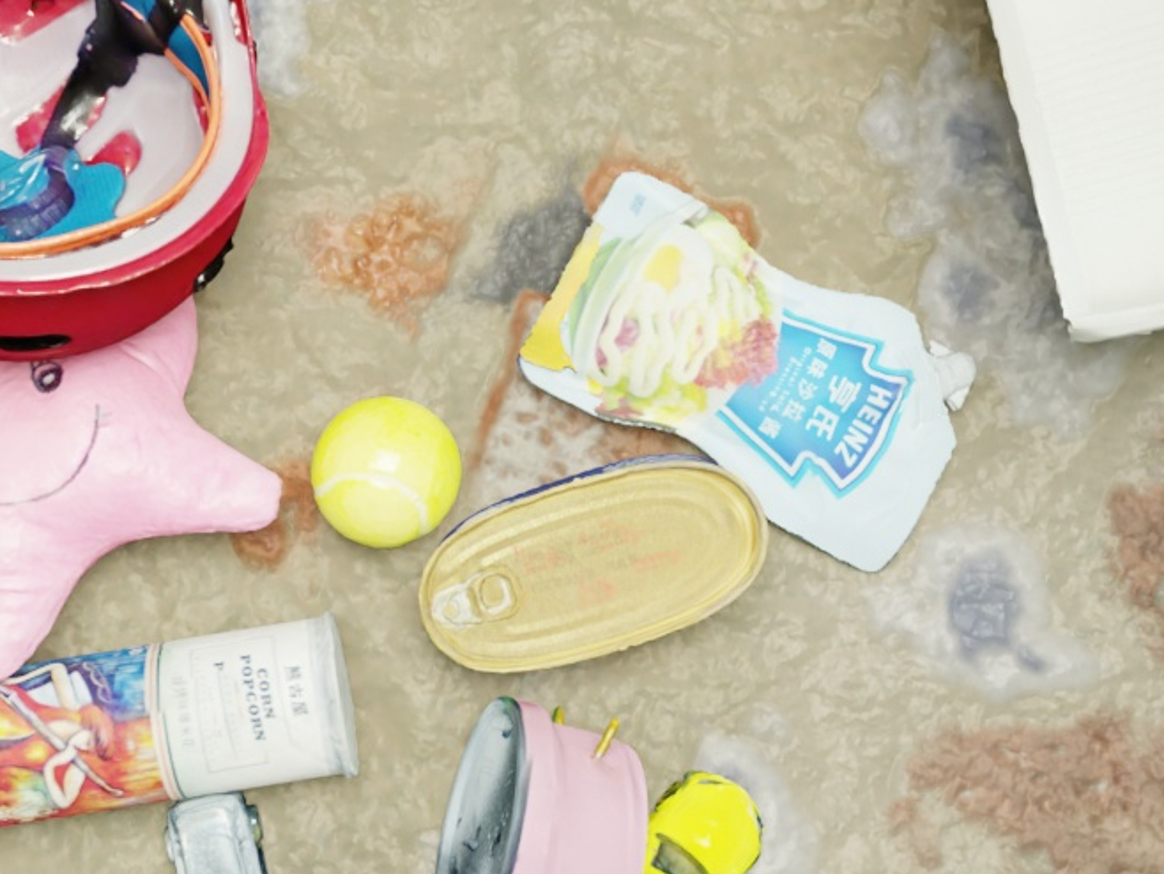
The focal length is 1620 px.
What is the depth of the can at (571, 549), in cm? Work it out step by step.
Edges: (421, 620), (760, 512)
Real span ≈ 15.2 cm
Apparent span = √((760 − 421)² + (620 − 512)²) = 356 px
Distance = focal length × real span / apparent span = 1620 × 15.2 / 356 = 69.2 cm
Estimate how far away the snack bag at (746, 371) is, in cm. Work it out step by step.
Edges: (566, 264), (943, 470)
Real span ≈ 19.0 cm
Apparent span = √((943 − 566)² + (470 − 264)²) = 430 px
Distance = focal length × real span / apparent span = 1620 × 19.0 / 430 = 71.6 cm
